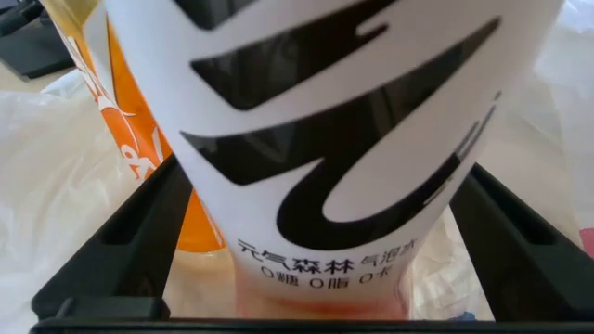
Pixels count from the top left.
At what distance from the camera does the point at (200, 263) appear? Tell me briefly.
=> Its depth is about 16.2 cm.
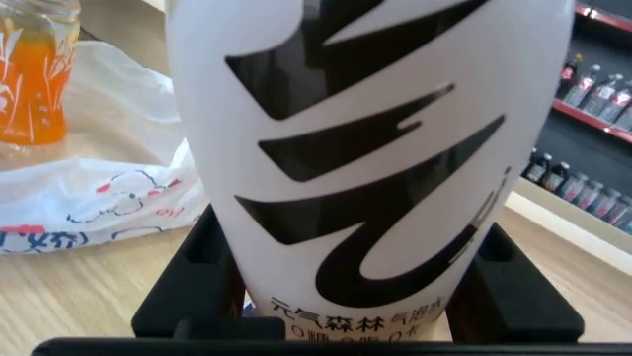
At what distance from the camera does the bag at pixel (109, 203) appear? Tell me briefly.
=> Its depth is about 26.6 cm.
